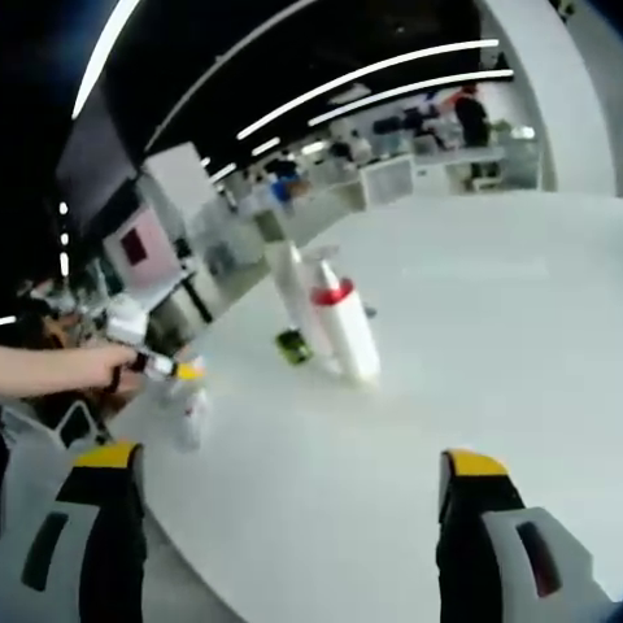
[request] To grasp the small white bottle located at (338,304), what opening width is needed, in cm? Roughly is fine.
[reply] 5
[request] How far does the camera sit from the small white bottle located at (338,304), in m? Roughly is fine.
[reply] 0.27
